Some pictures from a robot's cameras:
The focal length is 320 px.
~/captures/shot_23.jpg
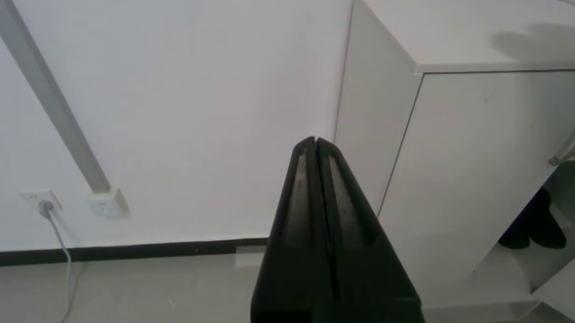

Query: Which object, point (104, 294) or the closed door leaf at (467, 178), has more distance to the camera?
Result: point (104, 294)
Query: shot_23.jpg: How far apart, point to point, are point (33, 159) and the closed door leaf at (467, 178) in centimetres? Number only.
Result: 88.4
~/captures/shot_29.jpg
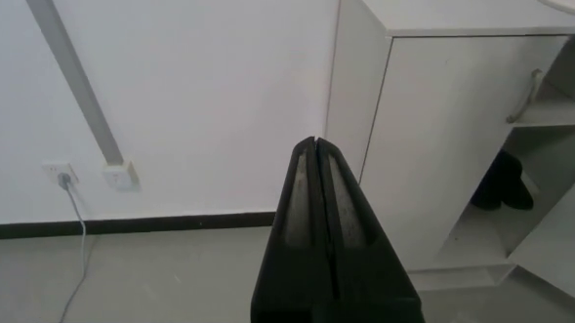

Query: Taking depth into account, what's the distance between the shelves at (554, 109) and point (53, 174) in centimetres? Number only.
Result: 125.1
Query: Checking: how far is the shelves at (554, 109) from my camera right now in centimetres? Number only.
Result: 65.5
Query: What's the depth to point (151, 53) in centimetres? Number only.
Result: 69.5
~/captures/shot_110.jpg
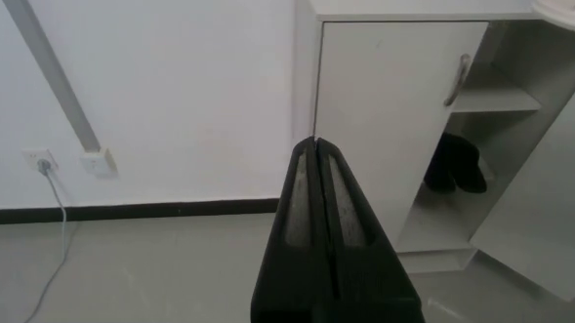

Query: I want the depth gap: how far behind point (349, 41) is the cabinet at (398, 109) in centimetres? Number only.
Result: 9.4
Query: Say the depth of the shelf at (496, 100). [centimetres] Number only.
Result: 68.3
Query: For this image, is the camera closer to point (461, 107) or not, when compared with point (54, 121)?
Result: Yes.
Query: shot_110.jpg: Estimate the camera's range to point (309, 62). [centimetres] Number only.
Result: 50.3
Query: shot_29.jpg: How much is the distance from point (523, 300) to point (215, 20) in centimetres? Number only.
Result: 113.8
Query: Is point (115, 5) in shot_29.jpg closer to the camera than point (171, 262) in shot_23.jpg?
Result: Yes.
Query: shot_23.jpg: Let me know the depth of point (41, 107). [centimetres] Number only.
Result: 65.0
